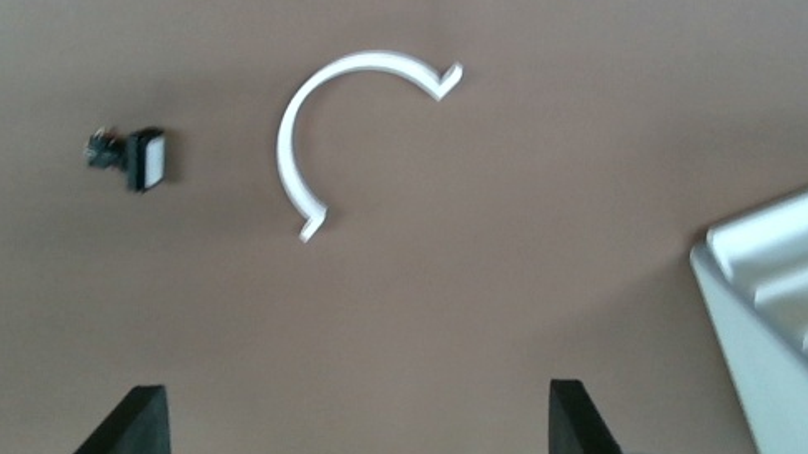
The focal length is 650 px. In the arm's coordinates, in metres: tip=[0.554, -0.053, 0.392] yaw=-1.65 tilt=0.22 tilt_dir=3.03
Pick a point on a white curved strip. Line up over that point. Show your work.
White curved strip: at (403, 65)
Going straight down, the gripper lands at: (392, 82)
Error right in the picture: about 0.010 m
Error up in the picture: about 0.016 m
Picture right, in the arm's axes = (cos(yaw), sin(yaw)) = (cos(-1.65), sin(-1.65)) = (-0.079, -0.997)
Picture up, in the arm's axes = (-sin(yaw), cos(yaw)) = (0.997, -0.079)
Move = error right * picture right + error up * picture up = 0.010 * (-0.079, -0.997) + 0.016 * (0.997, -0.079) = (0.015, -0.011) m
Target = tip + move = (0.554, -0.053) + (0.015, -0.011) = (0.569, -0.064) m
Distance to move = sqrt(0.015^2 + (-0.011)^2) = 0.019 m
Lined up before the move (within 0.02 m)? 0.019 < 0.02, so yes
